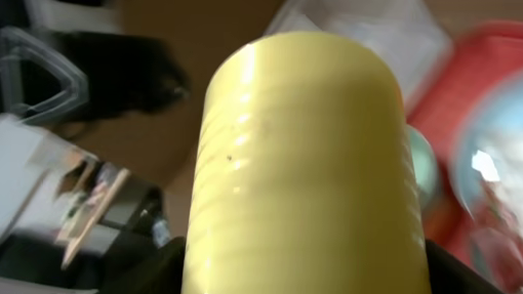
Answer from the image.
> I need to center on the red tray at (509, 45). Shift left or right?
right
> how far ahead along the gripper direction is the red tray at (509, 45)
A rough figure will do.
31 cm
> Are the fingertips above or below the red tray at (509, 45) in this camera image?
below
